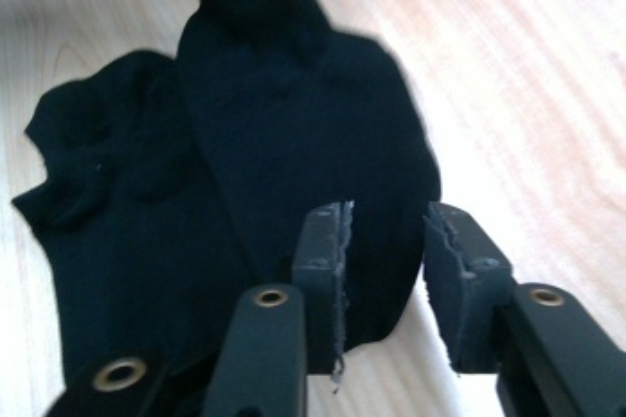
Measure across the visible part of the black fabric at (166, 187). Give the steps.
True size ≈ 16.4 cm
Endpoints: (17, 204), (430, 157)
Size in the image = √((430 − 17)² + (204 − 157)²) = 416 px
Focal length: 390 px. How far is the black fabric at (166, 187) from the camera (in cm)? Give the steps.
Depth = focal length × true size / size in the image = 390 × 16.4 / 416 = 15.4 cm
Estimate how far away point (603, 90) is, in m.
0.161
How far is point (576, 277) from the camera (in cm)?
13.4
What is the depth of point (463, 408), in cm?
12.2
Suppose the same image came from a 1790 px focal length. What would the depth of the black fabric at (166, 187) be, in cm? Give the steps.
Depth = focal length × true size / size in the image = 1790 × 16.4 / 416 = 70.6 cm
